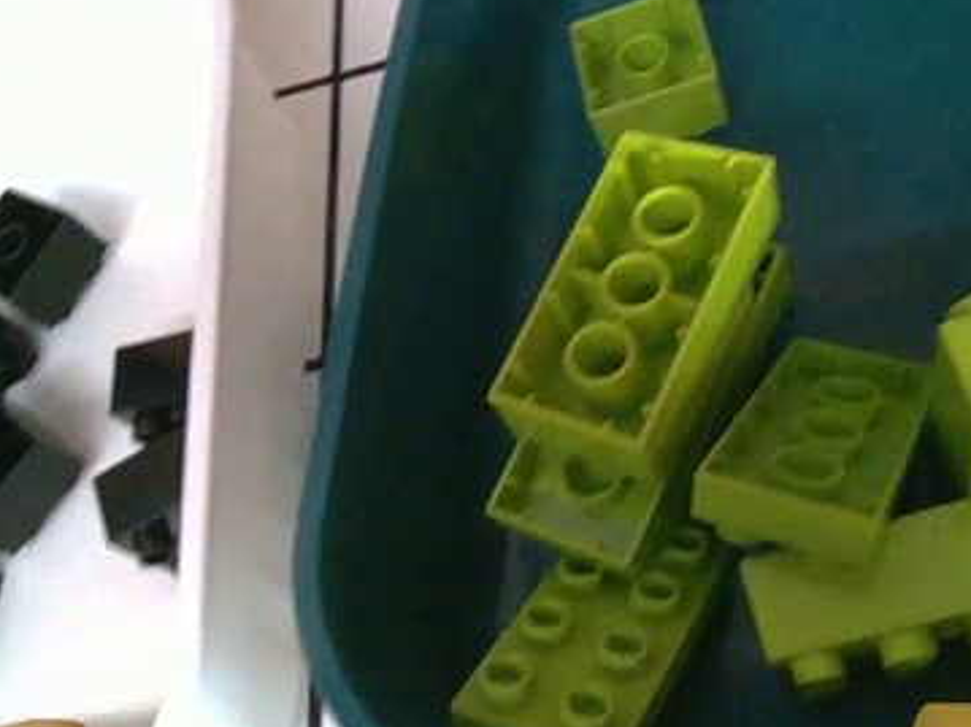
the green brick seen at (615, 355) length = 2.6 inches.
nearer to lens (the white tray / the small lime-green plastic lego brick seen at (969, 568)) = The small lime-green plastic lego brick.
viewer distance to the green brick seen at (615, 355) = 8.0 inches.
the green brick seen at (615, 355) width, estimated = 1.4 inches.
